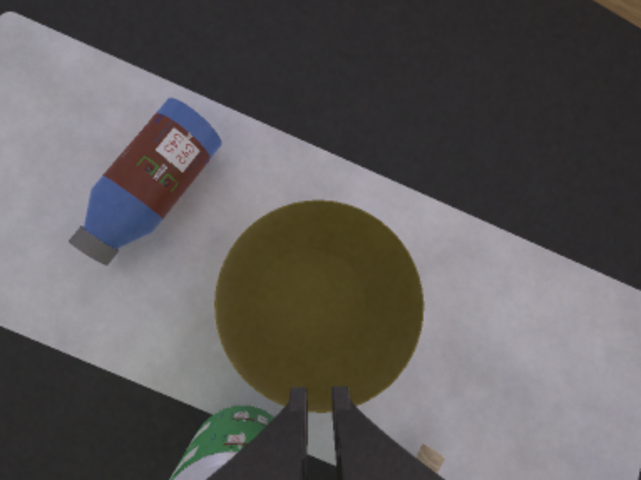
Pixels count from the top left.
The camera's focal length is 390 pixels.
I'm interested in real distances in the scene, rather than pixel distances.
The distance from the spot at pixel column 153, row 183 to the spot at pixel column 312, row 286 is 14 cm.
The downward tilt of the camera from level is 76°.
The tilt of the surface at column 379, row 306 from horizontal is 52°.
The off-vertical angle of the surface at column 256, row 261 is 35°.
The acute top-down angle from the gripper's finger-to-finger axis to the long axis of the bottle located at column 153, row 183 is 54°.
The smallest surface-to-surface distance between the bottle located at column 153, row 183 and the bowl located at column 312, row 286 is 6 cm.
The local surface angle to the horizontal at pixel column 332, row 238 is 54°.
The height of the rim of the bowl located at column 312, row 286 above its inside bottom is 6 cm.
